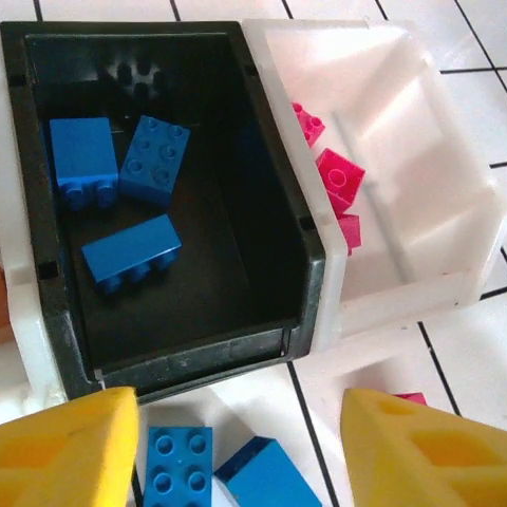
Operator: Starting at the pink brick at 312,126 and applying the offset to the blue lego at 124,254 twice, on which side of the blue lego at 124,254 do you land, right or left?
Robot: left
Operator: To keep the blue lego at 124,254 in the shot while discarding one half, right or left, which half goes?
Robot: right
